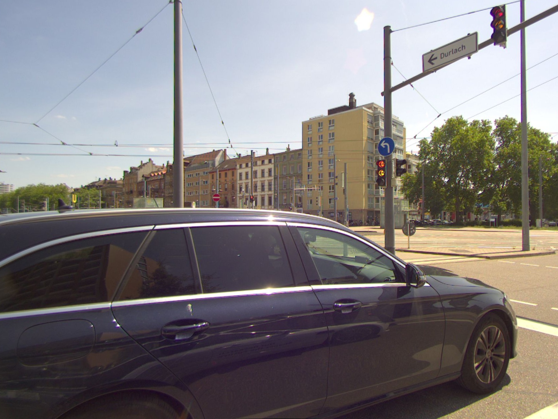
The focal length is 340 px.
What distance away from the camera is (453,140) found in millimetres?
59071

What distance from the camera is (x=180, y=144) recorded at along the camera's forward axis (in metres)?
9.27

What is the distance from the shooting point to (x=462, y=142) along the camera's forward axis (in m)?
58.4

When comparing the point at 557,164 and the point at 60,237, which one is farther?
the point at 557,164

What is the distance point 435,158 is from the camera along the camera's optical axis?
66.1 meters

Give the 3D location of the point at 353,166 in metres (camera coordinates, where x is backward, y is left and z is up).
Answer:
(-69.07, -15.08, 8.22)

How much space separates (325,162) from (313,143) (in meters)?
5.48

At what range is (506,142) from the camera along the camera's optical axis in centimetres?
6016

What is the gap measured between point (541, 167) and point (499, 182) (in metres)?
7.50

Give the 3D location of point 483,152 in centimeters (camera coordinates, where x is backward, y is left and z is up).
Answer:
(-5705, -3412, 909)

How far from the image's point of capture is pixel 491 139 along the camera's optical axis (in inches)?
2705

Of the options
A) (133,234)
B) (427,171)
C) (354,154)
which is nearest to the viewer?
(133,234)

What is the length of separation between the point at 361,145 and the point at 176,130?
6286 centimetres

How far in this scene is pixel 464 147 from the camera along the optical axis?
187 feet

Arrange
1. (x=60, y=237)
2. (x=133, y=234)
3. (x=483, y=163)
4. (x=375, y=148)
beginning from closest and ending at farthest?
1. (x=60, y=237)
2. (x=133, y=234)
3. (x=375, y=148)
4. (x=483, y=163)

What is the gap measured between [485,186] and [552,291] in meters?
65.3

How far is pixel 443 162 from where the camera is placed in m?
67.9

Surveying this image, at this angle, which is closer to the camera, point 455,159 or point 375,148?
point 375,148

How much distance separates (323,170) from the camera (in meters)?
74.2

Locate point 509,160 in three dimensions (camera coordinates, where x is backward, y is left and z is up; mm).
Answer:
(-68193, -46018, 9320)

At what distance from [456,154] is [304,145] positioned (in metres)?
31.3

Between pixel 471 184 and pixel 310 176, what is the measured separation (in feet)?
105

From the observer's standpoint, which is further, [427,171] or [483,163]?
[427,171]
